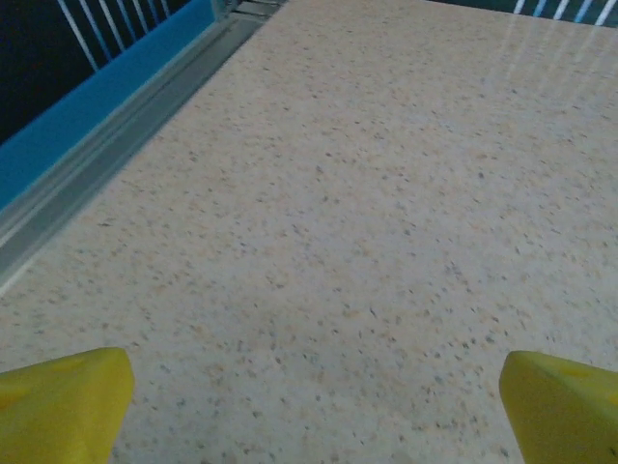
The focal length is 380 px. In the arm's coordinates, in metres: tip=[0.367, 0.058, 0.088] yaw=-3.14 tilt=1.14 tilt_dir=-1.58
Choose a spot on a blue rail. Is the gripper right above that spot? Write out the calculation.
Blue rail: at (96, 106)
Where the gripper would land: (311, 432)
Offset right in the image ≈ -0.200 m
Offset up in the image ≈ 0.267 m
Image right, in the arm's axes = (cos(yaw), sin(yaw)) = (cos(-3.14), sin(-3.14)) = (-1.000, -0.002)
Image up, in the arm's axes = (-sin(yaw), cos(yaw)) = (0.002, -1.000)
Move = offset right · image right + offset up · image up = -0.200 · (-1.000, -0.002) + 0.267 · (0.002, -1.000) = (0.201, -0.267) m
Target = tip + move = (0.367, 0.058) + (0.201, -0.267) = (0.568, -0.209) m
Length of the move = √(0.201² + (-0.267)²) = 0.334 m
Lined up (within 0.02 m)? 0.334 ≥ 0.02, so no
